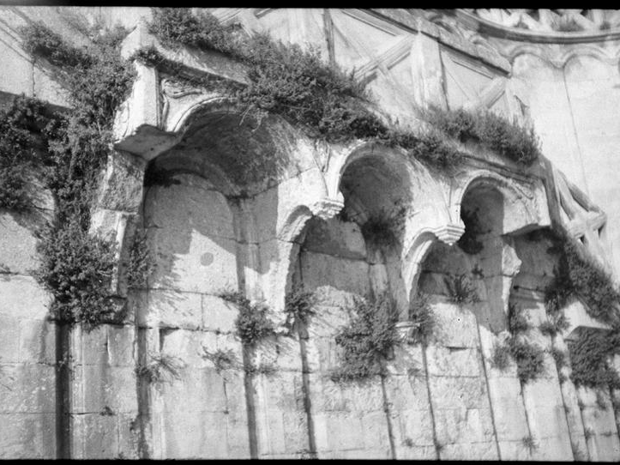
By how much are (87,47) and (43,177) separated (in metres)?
1.22

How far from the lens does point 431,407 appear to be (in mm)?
8490

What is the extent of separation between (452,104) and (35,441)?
583 centimetres

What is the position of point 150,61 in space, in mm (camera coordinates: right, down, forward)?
(-1309, -1404, 6467)

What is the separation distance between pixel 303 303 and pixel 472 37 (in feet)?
23.1

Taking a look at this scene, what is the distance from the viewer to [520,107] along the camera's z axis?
32.7ft

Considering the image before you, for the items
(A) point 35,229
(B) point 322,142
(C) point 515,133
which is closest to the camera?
(A) point 35,229

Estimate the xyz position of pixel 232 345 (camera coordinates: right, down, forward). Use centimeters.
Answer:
(-71, 103, 722)

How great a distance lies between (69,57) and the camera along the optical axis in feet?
21.6

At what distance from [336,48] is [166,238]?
8.83ft

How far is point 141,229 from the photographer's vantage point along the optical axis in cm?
703

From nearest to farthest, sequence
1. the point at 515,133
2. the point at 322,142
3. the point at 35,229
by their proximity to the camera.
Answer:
the point at 35,229 < the point at 322,142 < the point at 515,133

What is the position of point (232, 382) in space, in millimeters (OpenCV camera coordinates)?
(-692, 1341, 7060)

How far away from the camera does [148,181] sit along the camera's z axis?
7.29m

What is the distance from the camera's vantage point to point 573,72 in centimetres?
1374

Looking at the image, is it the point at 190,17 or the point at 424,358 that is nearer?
the point at 190,17

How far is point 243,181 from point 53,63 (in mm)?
2223

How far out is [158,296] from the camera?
6901 mm

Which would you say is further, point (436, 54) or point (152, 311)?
point (436, 54)

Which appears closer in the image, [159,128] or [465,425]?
[159,128]

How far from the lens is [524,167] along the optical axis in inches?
367

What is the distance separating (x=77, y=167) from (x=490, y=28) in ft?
29.7

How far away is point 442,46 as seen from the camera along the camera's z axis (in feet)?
30.8
